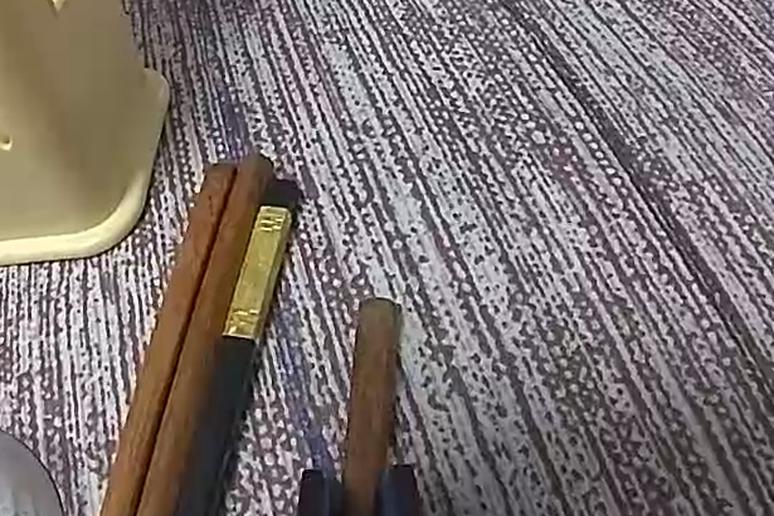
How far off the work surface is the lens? 12.6 cm
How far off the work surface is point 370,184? 0.0 cm
